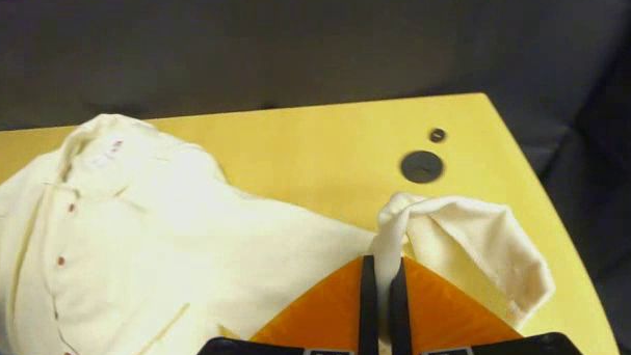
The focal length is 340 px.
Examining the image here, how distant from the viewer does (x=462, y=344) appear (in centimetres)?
7.6

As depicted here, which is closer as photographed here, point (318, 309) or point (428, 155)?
point (318, 309)

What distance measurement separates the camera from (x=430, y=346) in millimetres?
78

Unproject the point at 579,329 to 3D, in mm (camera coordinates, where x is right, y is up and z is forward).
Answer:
(221, -176, 199)

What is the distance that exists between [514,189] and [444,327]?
29.4 cm

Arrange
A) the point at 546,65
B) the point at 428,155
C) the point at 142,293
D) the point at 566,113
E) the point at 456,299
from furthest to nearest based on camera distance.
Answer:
the point at 566,113, the point at 546,65, the point at 428,155, the point at 142,293, the point at 456,299

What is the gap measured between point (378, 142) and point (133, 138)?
1.168ft

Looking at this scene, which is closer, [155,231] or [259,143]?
[155,231]

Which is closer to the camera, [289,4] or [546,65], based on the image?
[289,4]

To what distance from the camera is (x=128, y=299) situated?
26.0 cm

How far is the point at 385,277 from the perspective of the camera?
0.414 feet

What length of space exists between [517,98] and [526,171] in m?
0.24

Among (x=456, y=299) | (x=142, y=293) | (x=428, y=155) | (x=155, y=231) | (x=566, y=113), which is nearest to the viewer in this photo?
(x=456, y=299)

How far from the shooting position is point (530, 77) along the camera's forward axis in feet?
1.44

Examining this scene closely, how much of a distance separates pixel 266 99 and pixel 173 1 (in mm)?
208

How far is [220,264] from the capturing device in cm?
29.4

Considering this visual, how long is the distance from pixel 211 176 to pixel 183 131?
14.9 centimetres

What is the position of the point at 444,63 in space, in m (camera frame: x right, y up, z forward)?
(0.179, 0.179, 0.413)

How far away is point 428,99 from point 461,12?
150 millimetres

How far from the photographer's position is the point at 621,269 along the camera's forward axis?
470mm

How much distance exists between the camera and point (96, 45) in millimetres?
343

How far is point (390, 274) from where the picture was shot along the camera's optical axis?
12.7 centimetres

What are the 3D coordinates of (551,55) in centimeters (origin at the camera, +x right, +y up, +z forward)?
(37.6, 21.1, 39.8)
